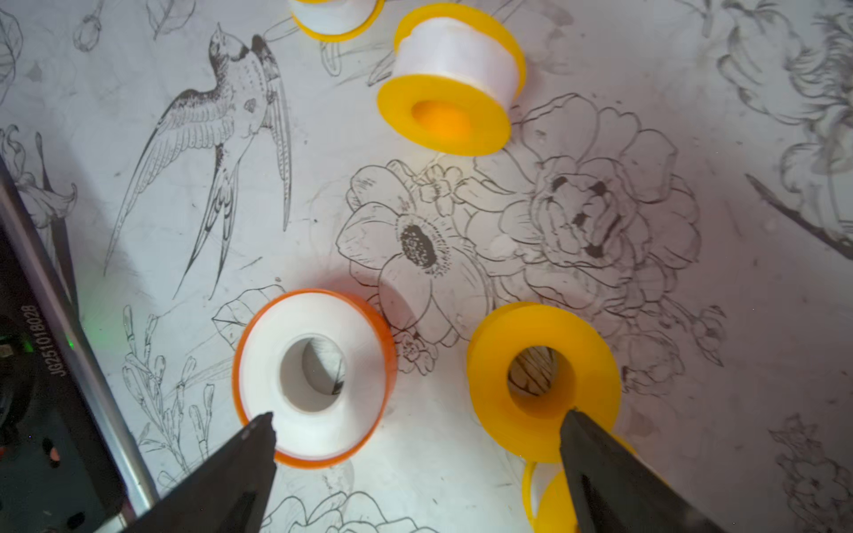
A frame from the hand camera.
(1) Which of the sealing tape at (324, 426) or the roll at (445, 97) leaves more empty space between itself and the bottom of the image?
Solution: The roll
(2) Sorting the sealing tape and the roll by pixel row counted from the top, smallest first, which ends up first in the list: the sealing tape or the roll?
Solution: The roll
